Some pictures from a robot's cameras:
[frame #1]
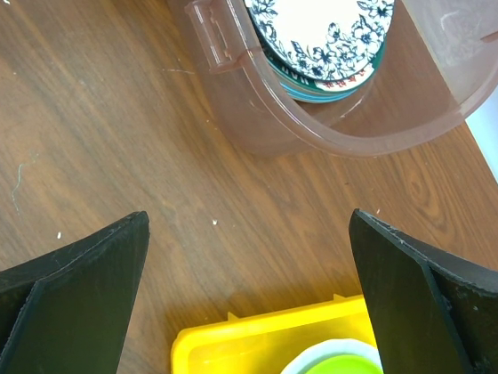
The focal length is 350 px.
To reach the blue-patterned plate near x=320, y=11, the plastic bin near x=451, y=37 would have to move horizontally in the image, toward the left.
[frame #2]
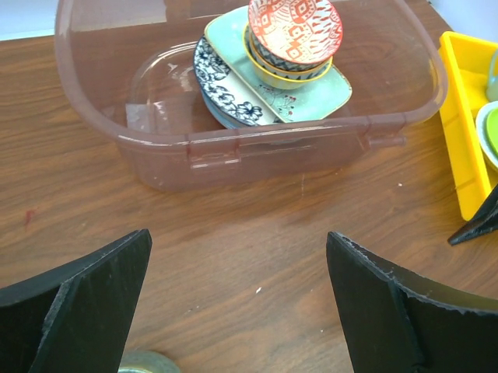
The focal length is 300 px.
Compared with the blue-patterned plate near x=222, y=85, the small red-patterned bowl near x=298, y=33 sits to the right in the photo.
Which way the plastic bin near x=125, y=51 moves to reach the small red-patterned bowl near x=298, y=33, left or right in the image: right.
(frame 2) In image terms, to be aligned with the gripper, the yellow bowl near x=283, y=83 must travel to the left.
